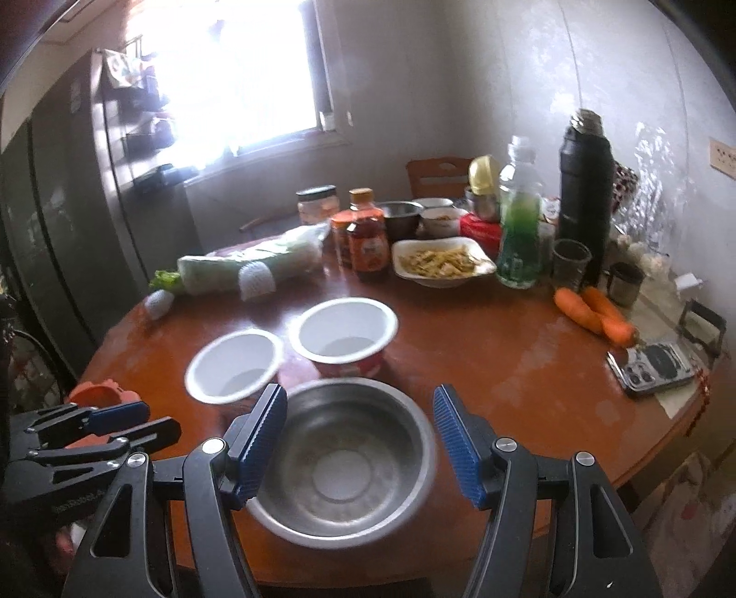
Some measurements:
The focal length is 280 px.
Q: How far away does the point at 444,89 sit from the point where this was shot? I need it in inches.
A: 44.1in
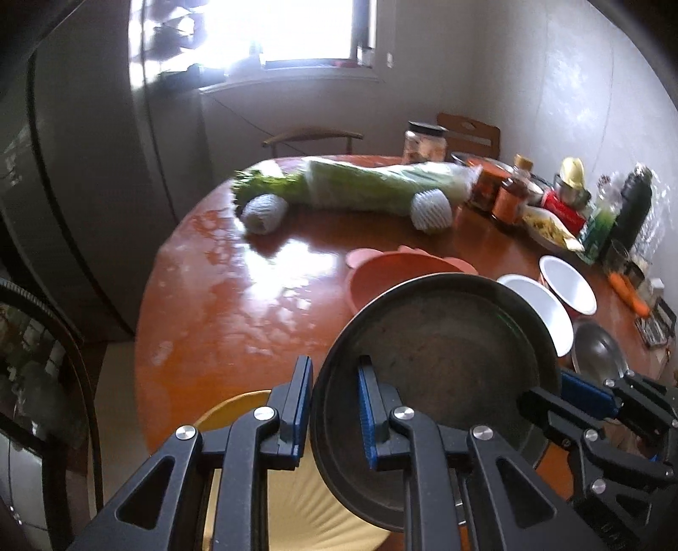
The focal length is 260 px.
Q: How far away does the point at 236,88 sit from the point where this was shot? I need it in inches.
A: 34.5in
